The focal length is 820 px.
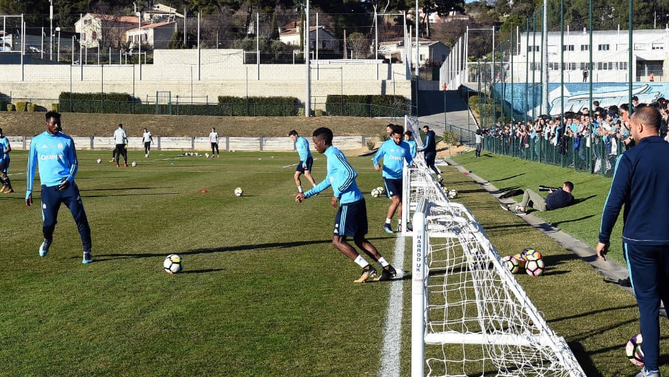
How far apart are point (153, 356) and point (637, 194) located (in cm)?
414

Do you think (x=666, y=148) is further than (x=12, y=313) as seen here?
No

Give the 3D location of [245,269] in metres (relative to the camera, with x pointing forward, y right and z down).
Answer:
(11.26, -1.22, 1.10)

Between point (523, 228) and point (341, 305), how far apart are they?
25.8 ft

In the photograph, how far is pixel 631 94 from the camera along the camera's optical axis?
2077 centimetres

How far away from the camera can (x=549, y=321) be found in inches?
325

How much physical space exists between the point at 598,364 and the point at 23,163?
122 ft

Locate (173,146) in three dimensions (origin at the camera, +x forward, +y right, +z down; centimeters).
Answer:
(6182, -1209, -313)

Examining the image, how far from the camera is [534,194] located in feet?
62.6

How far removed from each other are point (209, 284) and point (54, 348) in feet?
10.3

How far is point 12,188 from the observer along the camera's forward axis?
2418 cm

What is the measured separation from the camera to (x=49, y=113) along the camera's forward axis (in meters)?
12.4

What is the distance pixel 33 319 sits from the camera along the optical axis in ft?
27.1

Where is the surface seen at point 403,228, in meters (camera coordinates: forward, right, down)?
(15.01, 1.27, 0.74)

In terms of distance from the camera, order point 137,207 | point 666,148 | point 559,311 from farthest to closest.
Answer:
point 137,207 → point 559,311 → point 666,148

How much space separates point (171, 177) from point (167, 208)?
1127cm

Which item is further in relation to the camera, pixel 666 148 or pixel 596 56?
pixel 596 56

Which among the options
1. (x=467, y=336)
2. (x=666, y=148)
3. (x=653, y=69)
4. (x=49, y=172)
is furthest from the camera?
(x=653, y=69)

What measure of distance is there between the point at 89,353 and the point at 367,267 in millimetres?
4153

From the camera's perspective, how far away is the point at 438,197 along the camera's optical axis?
11821mm

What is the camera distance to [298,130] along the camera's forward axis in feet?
216

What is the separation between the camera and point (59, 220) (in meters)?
16.9
